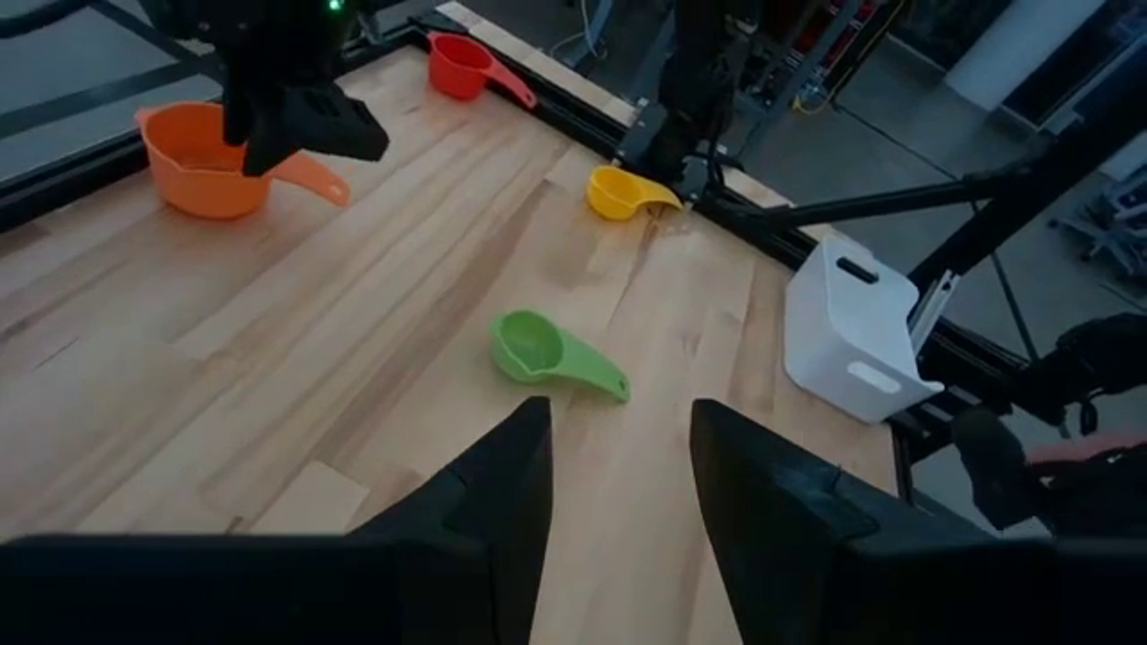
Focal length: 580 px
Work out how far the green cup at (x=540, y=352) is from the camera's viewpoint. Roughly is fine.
Close to 47 centimeters.
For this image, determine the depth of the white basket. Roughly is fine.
That's 66 centimeters.
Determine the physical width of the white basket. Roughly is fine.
I'd put it at 20 centimeters.
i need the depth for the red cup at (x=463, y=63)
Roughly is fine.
That's 71 centimeters.
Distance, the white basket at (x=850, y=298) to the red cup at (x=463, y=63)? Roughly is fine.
54 centimeters
